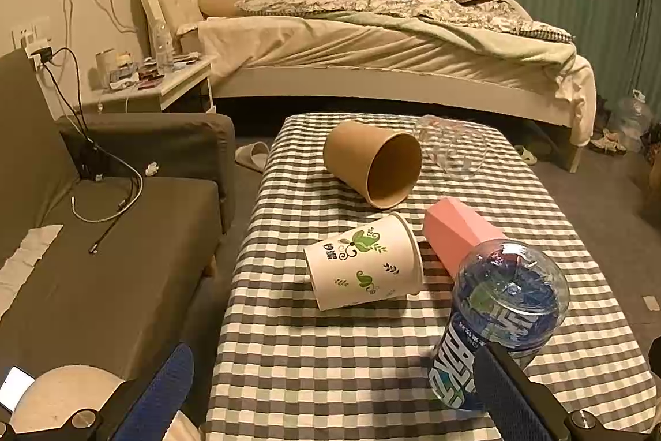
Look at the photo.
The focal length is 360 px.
Q1. Can the hand, opened 10 cm, get around the white paper cup at pixel column 369, row 262? Answer yes or no.
A1. yes

Q2. How far is the white paper cup at pixel column 369, row 262 away from the brown paper cup at pixel column 366, row 161? Tell me briefly.
A2. 13.5 cm or so.

Q3. How long is the white paper cup at pixel column 369, row 262 in actual size? Tell me briefly.
A3. I'd say 8.3 cm.

Q4. Next: overall length of the brown paper cup at pixel column 366, row 161. Tell me briefly.
A4. My estimate is 11.4 cm.

Q5. How much distance separates the camera from the small nightstand? Tell me briefly.
A5. The camera is 93.6 cm from the small nightstand.

